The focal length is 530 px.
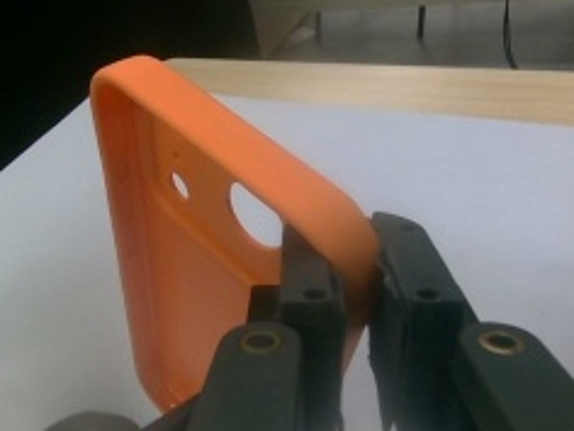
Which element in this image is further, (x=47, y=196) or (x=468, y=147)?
(x=47, y=196)

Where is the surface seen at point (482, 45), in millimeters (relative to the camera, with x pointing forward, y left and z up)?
(1769, -662, 575)

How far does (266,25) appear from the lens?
6.857 ft

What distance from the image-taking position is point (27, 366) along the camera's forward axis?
34.2 cm

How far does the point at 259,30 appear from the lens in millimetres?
2065

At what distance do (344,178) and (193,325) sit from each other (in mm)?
228

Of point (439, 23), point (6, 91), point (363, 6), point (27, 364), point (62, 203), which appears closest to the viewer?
point (27, 364)

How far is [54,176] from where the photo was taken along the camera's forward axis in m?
0.510

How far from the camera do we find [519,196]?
33.0 centimetres

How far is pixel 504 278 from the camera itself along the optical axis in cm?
29.1

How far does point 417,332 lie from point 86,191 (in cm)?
45.2

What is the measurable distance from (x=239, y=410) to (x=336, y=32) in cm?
221.1

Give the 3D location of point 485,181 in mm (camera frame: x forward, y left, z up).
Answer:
(348, -132, 23)

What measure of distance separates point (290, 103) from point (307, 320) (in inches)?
16.95

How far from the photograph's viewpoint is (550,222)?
0.309 metres

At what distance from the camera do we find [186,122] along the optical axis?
3.94 inches

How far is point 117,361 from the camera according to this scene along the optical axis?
0.324m

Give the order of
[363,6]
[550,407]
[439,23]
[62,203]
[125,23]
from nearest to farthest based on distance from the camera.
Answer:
1. [550,407]
2. [62,203]
3. [125,23]
4. [363,6]
5. [439,23]

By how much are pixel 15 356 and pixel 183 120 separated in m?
0.318

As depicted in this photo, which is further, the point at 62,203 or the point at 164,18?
the point at 164,18

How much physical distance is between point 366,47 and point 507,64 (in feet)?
1.787

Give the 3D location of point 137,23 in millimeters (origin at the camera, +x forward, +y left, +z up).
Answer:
(1238, 346, 446)

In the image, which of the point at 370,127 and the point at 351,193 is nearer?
the point at 351,193
